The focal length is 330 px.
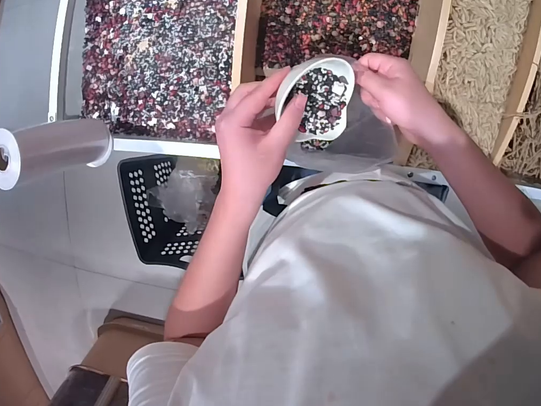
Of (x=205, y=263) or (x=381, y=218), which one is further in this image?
(x=205, y=263)

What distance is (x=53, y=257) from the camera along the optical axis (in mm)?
1622

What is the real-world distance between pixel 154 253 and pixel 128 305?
779 millimetres

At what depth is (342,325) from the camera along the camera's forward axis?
9.57 inches

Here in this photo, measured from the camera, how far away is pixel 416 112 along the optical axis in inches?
13.05

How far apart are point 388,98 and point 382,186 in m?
0.102

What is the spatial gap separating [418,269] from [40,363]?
281.9 cm

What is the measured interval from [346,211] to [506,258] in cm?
22.2

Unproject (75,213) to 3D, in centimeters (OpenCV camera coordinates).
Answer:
(-103.4, 6.1, 151.0)

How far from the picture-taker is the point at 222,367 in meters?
0.249

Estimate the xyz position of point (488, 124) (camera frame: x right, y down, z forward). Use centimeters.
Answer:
(41.3, -14.8, 50.7)

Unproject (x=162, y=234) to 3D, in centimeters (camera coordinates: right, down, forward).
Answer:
(-40.3, 11.8, 116.6)

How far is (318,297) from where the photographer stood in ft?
0.891

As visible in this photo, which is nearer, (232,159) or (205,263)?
(232,159)

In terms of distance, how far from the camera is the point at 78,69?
2.037 ft

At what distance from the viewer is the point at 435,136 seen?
1.082ft

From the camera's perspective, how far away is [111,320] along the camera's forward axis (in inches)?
70.21

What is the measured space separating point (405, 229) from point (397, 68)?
190 millimetres

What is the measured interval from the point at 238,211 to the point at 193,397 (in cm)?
19.8

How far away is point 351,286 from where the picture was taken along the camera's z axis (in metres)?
0.275
